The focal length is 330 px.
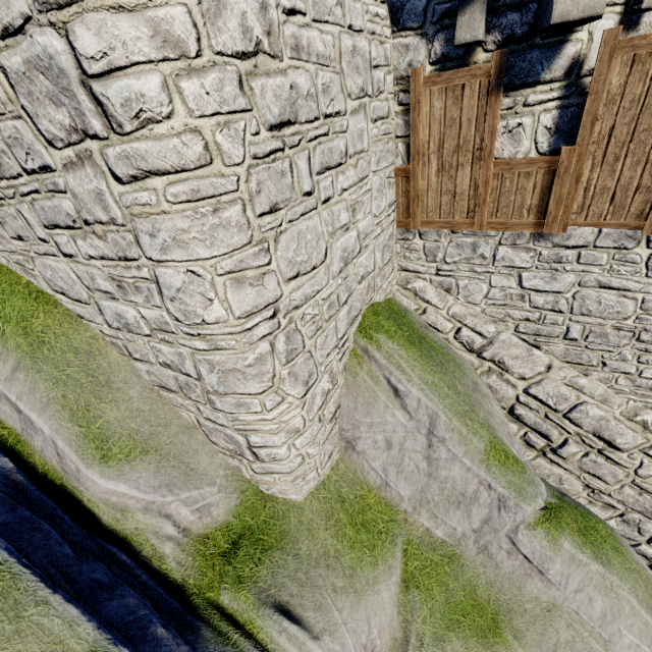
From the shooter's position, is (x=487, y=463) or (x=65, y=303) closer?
(x=65, y=303)

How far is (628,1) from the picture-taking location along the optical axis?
3652 mm

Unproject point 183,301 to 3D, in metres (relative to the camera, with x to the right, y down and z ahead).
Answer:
(-1.23, -0.22, 2.82)

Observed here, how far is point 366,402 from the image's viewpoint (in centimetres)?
481

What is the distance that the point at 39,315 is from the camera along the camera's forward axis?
161 inches

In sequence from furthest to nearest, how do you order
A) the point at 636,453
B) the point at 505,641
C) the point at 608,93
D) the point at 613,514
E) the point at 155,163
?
the point at 613,514, the point at 636,453, the point at 505,641, the point at 608,93, the point at 155,163

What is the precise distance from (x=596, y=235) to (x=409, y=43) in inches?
144

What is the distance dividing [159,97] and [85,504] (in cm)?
449

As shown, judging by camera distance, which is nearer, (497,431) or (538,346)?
(497,431)

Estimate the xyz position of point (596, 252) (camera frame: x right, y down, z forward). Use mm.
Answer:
(3847, -1051, 4637)

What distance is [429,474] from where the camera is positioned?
4.80 meters

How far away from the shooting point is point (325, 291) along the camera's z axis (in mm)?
3910

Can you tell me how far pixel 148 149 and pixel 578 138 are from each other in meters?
4.82

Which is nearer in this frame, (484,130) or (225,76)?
(225,76)

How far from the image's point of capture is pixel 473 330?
6078mm

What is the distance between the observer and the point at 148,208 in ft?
7.81

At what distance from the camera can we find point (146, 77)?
6.32 feet

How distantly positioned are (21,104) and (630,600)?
8.50 metres

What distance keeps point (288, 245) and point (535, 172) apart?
3726 mm

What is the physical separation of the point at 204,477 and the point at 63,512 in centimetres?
151

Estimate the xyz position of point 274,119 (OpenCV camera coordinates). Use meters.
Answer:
(-0.42, -1.69, 2.68)

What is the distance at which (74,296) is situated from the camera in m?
3.87

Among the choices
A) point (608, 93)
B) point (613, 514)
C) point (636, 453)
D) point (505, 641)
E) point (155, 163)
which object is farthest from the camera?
point (613, 514)
